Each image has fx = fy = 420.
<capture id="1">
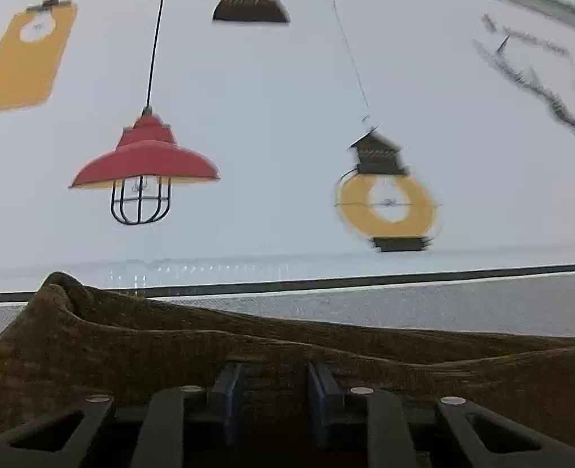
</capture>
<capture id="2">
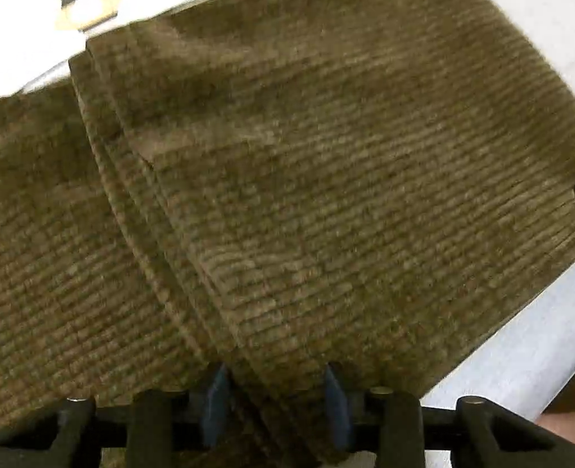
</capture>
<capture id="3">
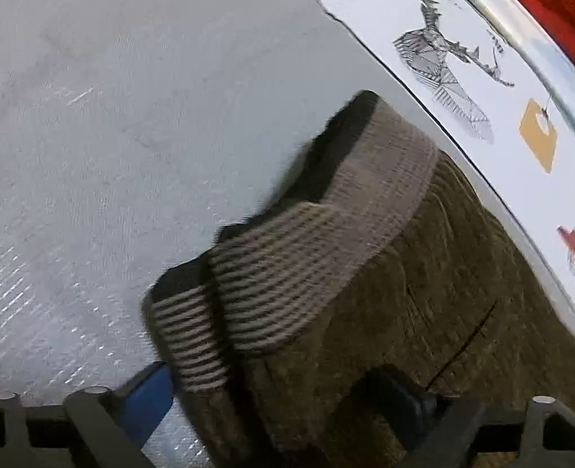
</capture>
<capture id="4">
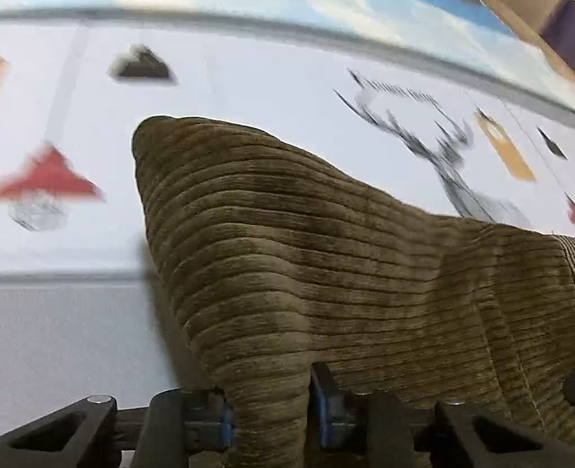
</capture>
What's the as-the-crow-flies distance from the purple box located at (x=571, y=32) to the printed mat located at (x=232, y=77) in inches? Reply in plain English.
Between the purple box located at (x=571, y=32) and the printed mat located at (x=232, y=77), the distance is 51.3in.
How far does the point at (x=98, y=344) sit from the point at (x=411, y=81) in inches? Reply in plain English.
The estimated distance from the point at (x=98, y=344) to the point at (x=411, y=81) is 19.1in.
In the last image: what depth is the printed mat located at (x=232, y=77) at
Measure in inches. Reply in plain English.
The printed mat located at (x=232, y=77) lies at roughly 15.4in from the camera.
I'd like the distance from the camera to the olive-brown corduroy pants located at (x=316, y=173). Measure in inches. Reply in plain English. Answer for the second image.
The olive-brown corduroy pants located at (x=316, y=173) sit 7.6in from the camera.
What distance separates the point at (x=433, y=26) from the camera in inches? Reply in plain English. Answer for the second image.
The point at (x=433, y=26) has a depth from the camera of 9.2in.
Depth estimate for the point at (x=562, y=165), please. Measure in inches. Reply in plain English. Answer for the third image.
The distance from the camera to the point at (x=562, y=165) is 16.7in.
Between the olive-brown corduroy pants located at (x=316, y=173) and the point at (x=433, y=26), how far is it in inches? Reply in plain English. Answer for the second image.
The distance separating the point at (x=433, y=26) and the olive-brown corduroy pants located at (x=316, y=173) is roughly 5.4in.
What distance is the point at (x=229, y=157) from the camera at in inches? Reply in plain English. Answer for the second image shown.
Judging by eye, the point at (x=229, y=157) is 7.4in from the camera.
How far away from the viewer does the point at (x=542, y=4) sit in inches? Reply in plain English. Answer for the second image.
The point at (x=542, y=4) appears at a camera distance of 13.1in.
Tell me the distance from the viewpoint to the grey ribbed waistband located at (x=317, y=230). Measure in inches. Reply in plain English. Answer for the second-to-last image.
The picture puts the grey ribbed waistband located at (x=317, y=230) at a depth of 5.6in.
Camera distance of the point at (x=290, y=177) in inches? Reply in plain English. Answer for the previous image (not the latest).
The camera depth at the point at (x=290, y=177) is 8.8in.
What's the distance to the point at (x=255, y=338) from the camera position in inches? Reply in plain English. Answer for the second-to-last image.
The depth of the point at (x=255, y=338) is 5.0in.
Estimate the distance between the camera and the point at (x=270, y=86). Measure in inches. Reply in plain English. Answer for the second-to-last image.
The point at (x=270, y=86) lies at roughly 9.6in from the camera.
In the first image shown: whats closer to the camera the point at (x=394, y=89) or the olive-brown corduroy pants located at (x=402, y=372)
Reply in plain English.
Comparing the point at (x=394, y=89) with the olive-brown corduroy pants located at (x=402, y=372), the nearer to the camera is the olive-brown corduroy pants located at (x=402, y=372).
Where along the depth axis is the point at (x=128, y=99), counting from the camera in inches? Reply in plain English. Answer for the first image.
The distance between the camera and the point at (x=128, y=99) comes out to 9.4in.
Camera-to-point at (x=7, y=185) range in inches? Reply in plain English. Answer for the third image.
The point at (x=7, y=185) sits 6.0in from the camera.
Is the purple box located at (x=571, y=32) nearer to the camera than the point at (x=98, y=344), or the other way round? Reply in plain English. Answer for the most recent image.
Looking at the point at (x=98, y=344) and the purple box located at (x=571, y=32), the camera sits closer to the point at (x=98, y=344).
